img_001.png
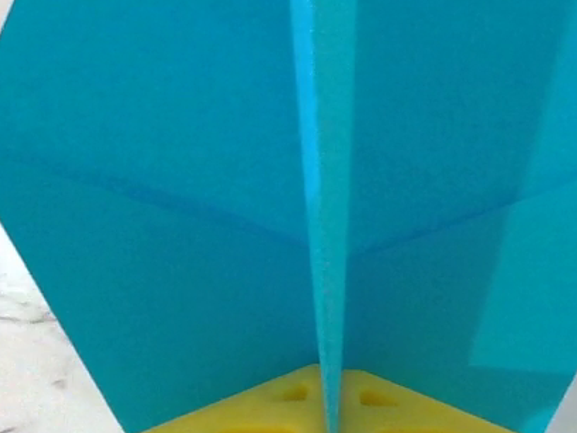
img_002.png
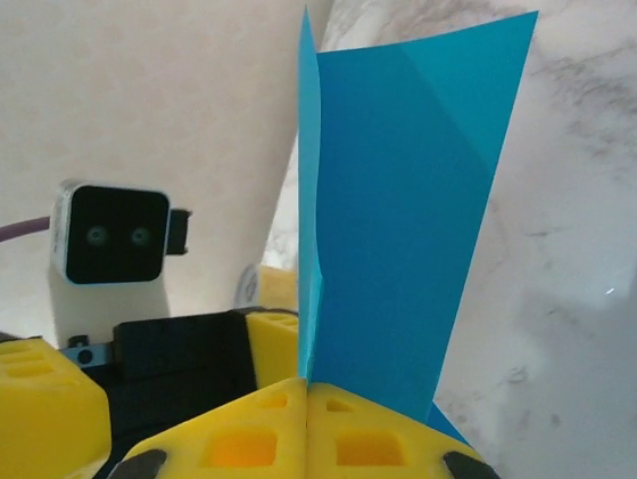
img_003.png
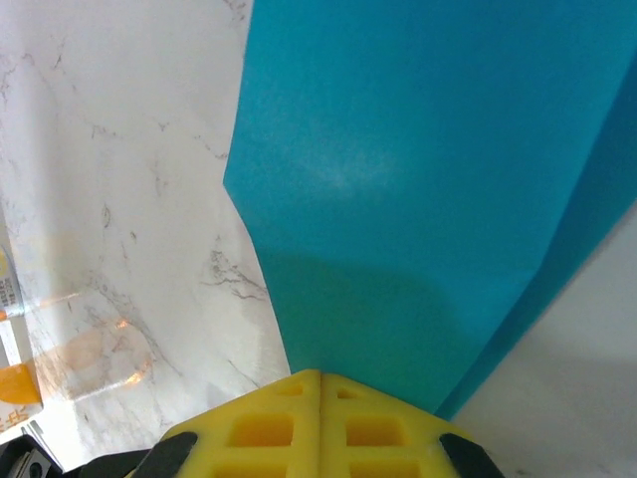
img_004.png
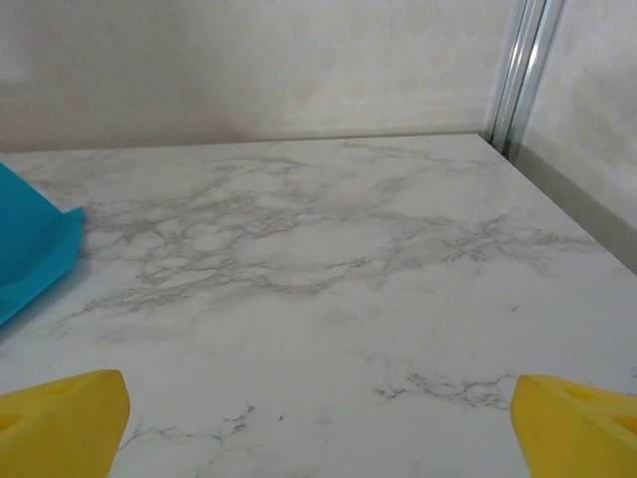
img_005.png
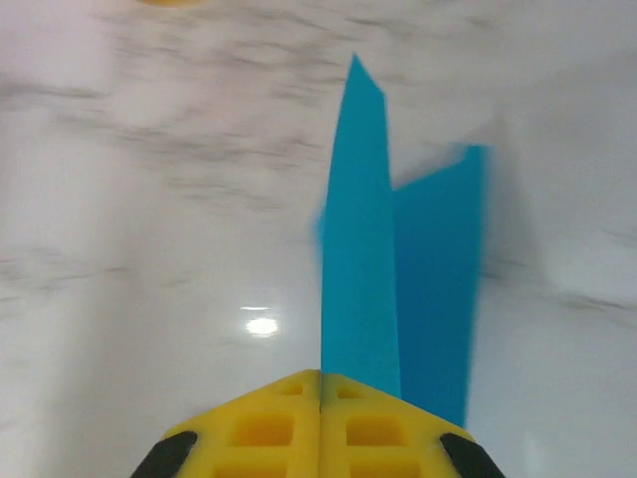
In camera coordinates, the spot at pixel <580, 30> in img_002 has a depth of twenty-three centimetres.
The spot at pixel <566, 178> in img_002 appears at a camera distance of twenty-two centimetres.
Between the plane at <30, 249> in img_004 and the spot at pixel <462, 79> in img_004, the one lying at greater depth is the spot at pixel <462, 79> in img_004.
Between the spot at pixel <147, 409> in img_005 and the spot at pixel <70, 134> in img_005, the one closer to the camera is the spot at pixel <147, 409> in img_005.
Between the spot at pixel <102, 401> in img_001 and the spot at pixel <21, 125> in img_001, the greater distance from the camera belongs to the spot at pixel <102, 401> in img_001.
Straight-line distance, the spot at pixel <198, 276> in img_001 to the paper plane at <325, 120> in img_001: three centimetres.
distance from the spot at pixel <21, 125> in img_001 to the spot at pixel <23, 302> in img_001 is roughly five centimetres
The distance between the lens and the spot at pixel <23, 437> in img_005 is twenty-four centimetres.
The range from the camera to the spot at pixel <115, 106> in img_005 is twenty-three centimetres.
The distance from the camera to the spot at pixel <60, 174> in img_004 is forty centimetres.
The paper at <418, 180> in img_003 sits seven centimetres from the camera.
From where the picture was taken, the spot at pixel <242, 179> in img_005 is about twenty centimetres away.
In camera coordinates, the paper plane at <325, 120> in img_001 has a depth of nine centimetres.
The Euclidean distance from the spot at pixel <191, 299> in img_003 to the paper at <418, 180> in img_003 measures ten centimetres.
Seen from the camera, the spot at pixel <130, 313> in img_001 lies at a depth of ten centimetres.
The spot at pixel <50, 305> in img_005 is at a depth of twenty-four centimetres.
